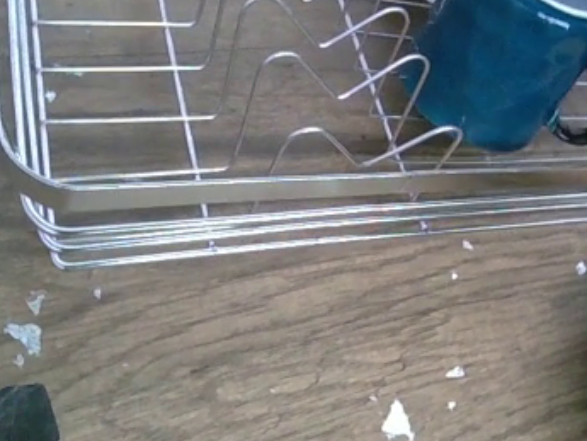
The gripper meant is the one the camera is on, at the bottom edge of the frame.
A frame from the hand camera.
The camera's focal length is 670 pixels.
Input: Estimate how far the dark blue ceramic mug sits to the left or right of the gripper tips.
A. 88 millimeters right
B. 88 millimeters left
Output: A
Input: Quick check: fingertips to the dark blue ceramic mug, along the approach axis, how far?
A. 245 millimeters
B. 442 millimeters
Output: A
